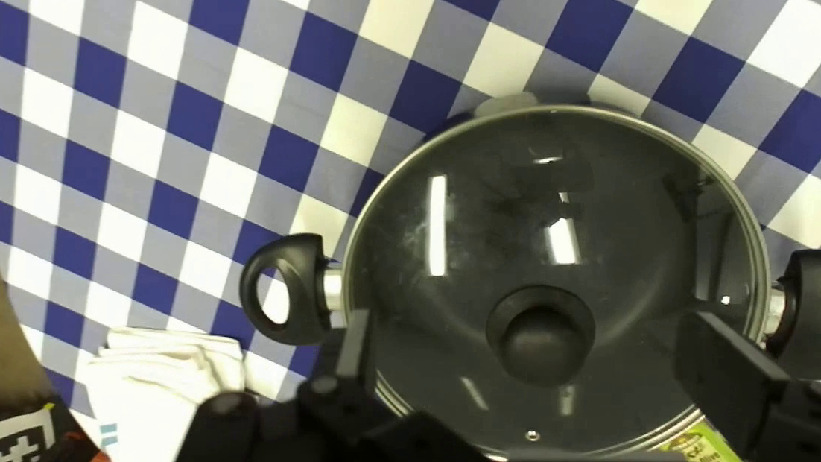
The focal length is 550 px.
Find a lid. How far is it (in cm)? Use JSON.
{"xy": [554, 229], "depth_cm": 29.8}
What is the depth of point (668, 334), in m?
0.32
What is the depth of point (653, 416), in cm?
34.4
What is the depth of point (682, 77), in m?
0.36
